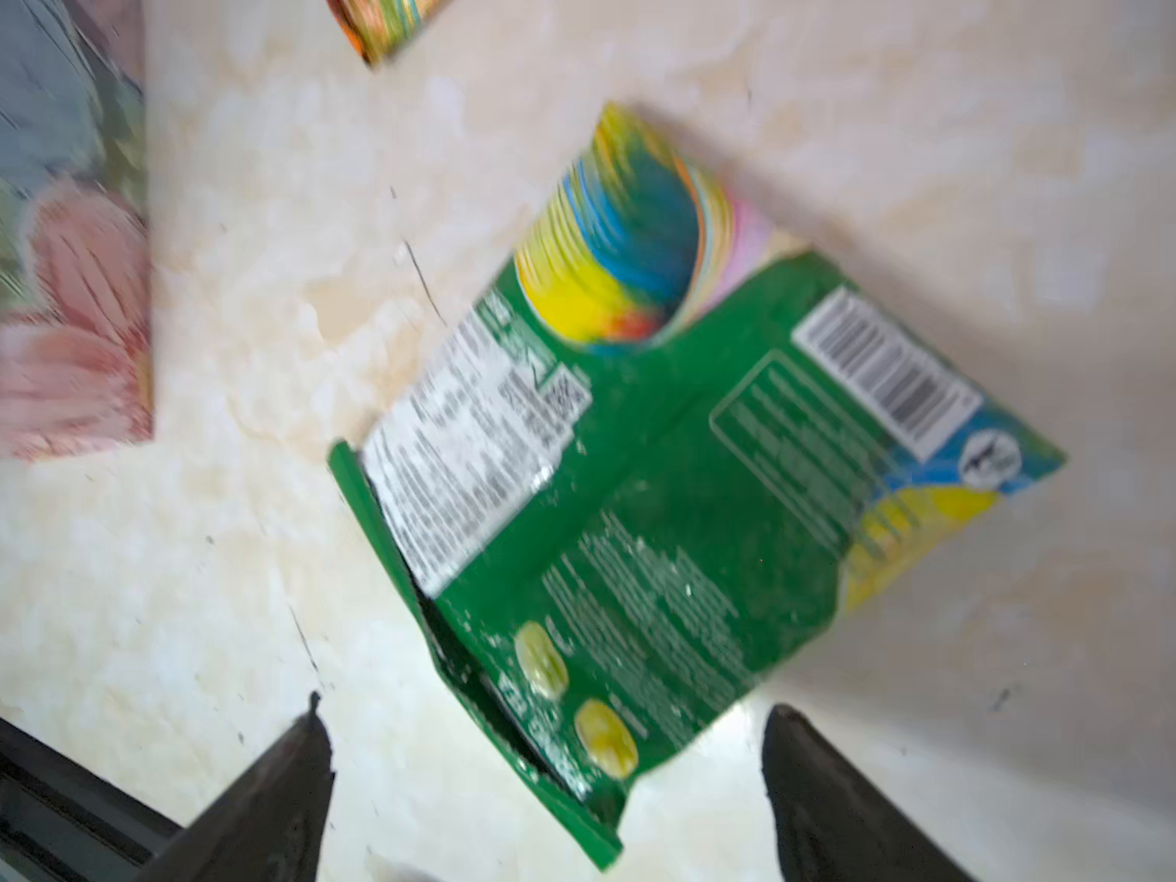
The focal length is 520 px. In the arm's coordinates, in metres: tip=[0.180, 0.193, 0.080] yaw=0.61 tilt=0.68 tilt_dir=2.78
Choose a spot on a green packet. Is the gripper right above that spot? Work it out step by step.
Green packet: pixel (676, 450)
Where the gripper would land: (600, 671)
Offset right in the picture ≈ 0.019 m
Offset up in the picture ≈ 0.050 m
Picture right, in the arm's axes = (cos(yaw), sin(yaw)) = (cos(0.61), sin(0.61)) = (0.820, 0.573)
Picture up, in the arm's axes = (-sin(yaw), cos(yaw)) = (-0.573, 0.820)
Move = offset right × picture right + offset up × picture up = 0.019 × (0.820, 0.573) + 0.050 × (-0.573, 0.820) = (-0.013, 0.052) m
Target = tip + move = (0.180, 0.193) + (-0.013, 0.052) = (0.167, 0.245) m
Length of the move = √((-0.013)² + 0.052²) = 0.054 m
Lined up (within 0.02 m)? 0.054 ≥ 0.02, so no
